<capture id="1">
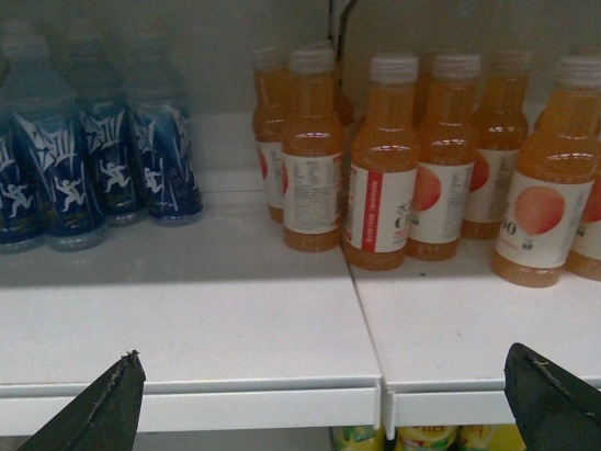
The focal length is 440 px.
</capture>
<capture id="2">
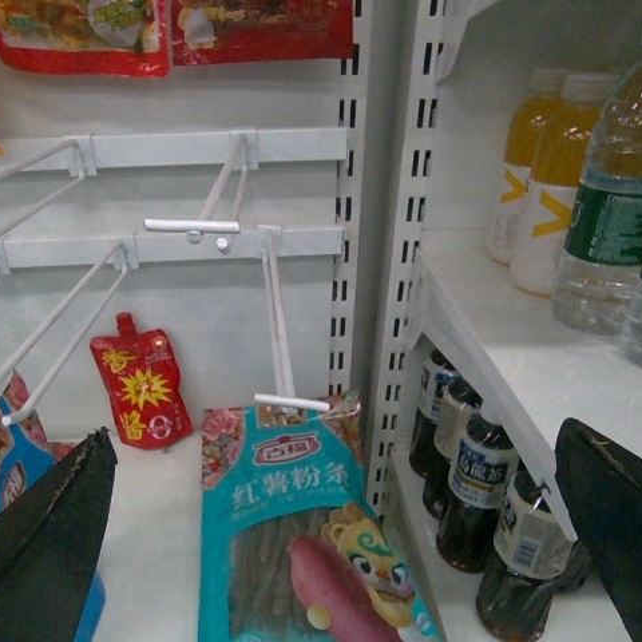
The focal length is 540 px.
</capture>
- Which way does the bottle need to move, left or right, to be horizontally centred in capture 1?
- left
